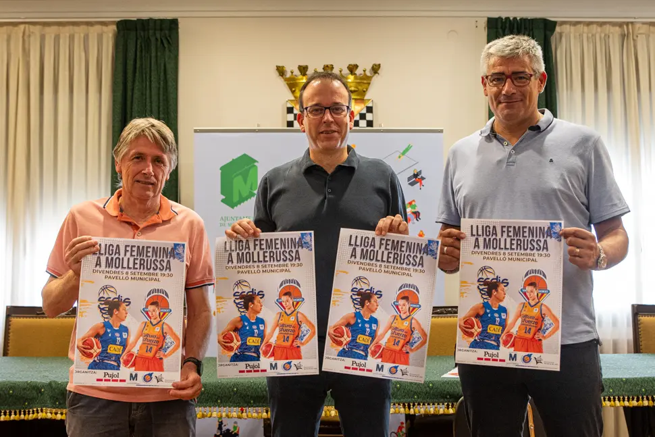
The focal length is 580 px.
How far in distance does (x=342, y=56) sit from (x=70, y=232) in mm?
3703

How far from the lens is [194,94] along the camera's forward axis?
5.17 m

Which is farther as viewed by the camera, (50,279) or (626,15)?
(626,15)

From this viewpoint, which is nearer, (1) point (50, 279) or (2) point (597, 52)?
(1) point (50, 279)

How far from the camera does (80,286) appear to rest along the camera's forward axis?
71.6 inches

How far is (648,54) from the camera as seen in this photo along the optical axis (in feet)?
17.0

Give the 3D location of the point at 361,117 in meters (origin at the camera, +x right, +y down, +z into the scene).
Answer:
(0.30, -0.88, 5.09)

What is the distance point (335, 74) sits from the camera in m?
2.16

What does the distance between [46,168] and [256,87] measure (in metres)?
1.97

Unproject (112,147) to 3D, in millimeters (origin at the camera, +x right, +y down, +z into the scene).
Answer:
(-1891, -623, 5129)

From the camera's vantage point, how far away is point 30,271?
503 centimetres

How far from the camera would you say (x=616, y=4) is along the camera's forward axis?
16.8 ft

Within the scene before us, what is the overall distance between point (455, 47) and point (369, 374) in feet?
13.2

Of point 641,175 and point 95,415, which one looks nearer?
point 95,415

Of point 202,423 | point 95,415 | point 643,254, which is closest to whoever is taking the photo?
point 95,415

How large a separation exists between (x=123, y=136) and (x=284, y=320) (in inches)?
32.4

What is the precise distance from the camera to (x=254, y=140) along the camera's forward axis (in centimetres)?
459

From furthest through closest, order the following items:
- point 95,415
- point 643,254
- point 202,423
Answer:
point 643,254 > point 202,423 > point 95,415

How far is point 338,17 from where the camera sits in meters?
5.18

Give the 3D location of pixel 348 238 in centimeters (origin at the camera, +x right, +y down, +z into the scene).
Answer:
(7, 7, 193)

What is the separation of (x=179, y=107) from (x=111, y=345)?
3693 mm

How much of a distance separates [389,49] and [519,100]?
11.2ft

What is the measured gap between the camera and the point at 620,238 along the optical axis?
190 centimetres
